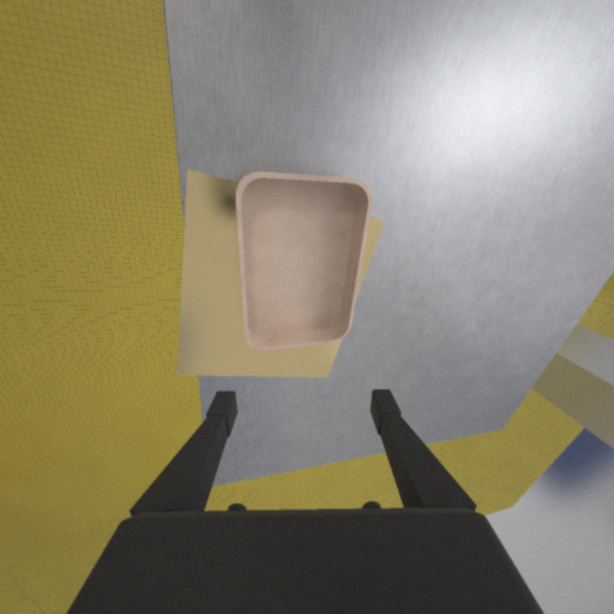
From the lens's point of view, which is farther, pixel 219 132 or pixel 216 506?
pixel 216 506

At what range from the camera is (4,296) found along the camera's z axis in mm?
1049

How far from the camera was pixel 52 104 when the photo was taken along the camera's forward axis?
83.2cm

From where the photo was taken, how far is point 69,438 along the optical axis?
1451mm

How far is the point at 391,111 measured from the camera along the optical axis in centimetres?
33.9

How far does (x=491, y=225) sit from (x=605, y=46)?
10.46 inches

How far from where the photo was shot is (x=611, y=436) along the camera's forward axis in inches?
39.71

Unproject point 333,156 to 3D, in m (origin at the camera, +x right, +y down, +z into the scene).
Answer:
(0.037, -0.205, 0.347)

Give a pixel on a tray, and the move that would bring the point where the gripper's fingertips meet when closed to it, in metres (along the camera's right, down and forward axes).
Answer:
(299, 257), offset (-0.010, -0.124, 0.273)

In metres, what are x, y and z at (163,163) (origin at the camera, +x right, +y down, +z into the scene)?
(-0.548, -0.548, 0.978)

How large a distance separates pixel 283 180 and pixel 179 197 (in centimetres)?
90.0

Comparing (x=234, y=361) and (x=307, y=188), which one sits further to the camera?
(x=234, y=361)

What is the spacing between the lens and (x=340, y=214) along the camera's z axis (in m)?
0.382

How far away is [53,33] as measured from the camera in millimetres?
765

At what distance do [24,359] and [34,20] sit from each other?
127.4 cm

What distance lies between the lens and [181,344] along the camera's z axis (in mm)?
420

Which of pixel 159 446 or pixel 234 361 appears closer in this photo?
pixel 234 361

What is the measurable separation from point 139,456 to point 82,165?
167.7cm
